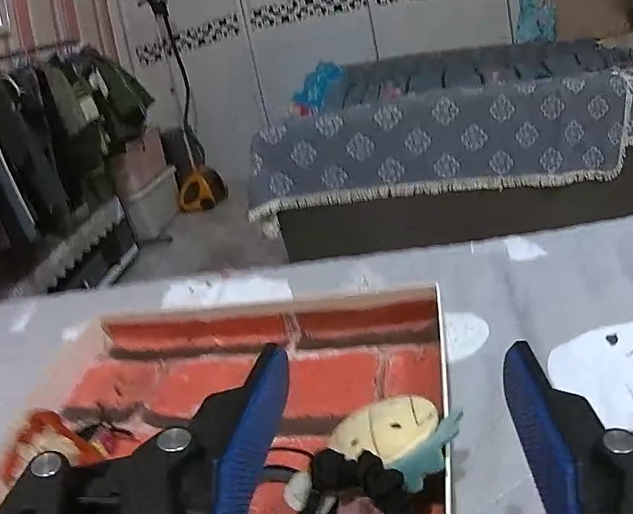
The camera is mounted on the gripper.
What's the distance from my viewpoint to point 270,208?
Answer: 1488 mm.
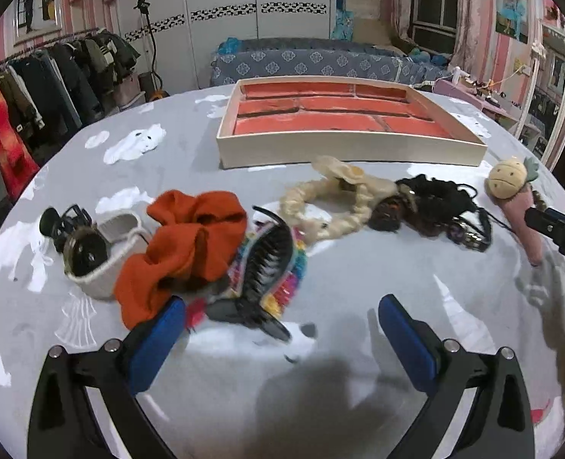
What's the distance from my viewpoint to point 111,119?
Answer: 375 mm.
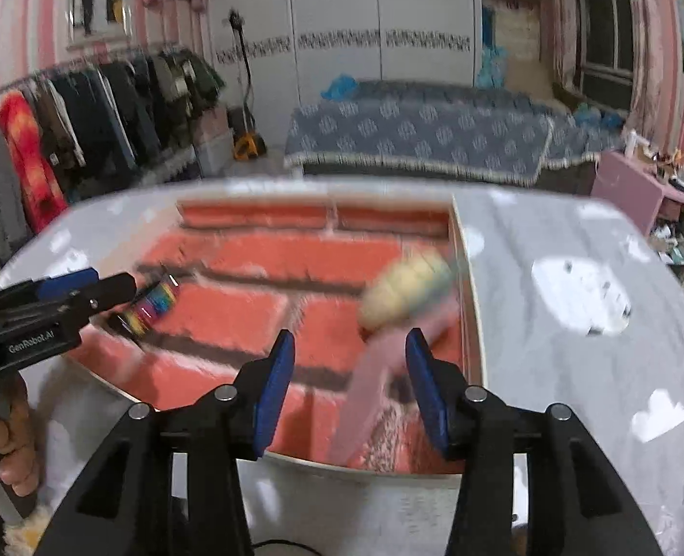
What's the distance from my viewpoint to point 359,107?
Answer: 1167 mm.
